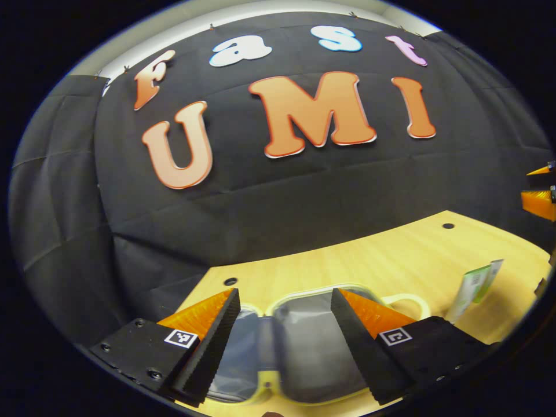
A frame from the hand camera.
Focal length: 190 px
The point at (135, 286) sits 63 cm from the camera.
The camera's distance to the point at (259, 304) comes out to 47 cm.
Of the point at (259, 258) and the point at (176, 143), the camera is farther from the point at (259, 258).
